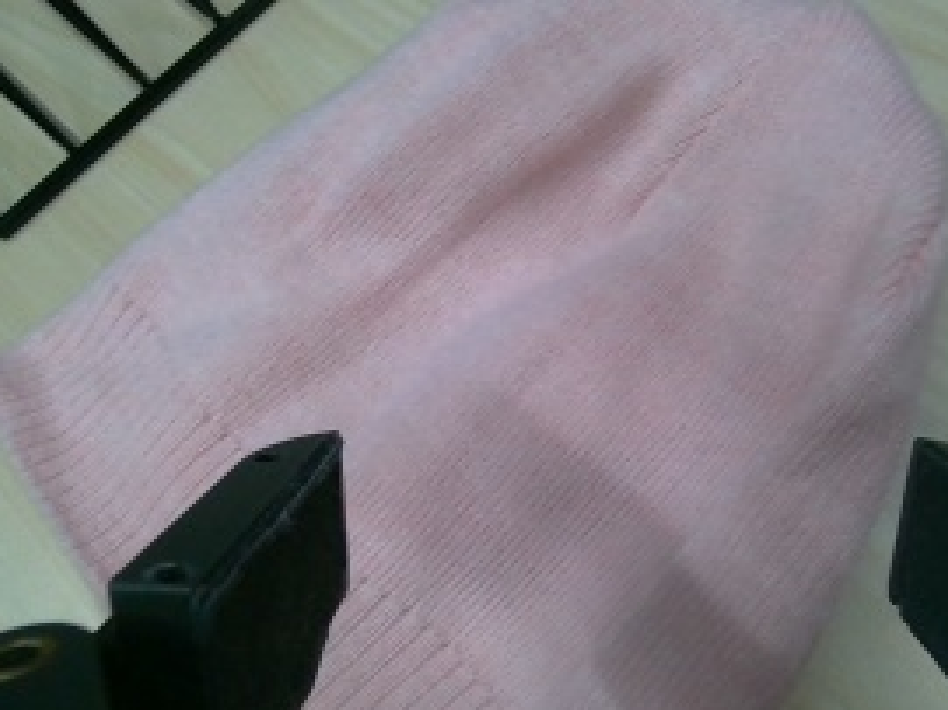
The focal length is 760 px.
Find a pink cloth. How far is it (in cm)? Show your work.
Position in the image: (564, 271)
Endpoints: (325, 102), (778, 703)
Apparent span = sqrt((778 - 325)**2 + (703 - 102)**2) = 753 px
Actual span ~ 15.9 cm
Distance from the camera = focal length * actual span / apparent span = 760 * 15.9 / 753 = 16.0 cm
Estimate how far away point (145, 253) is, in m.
0.183
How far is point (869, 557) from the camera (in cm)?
16.0
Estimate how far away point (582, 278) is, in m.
0.162
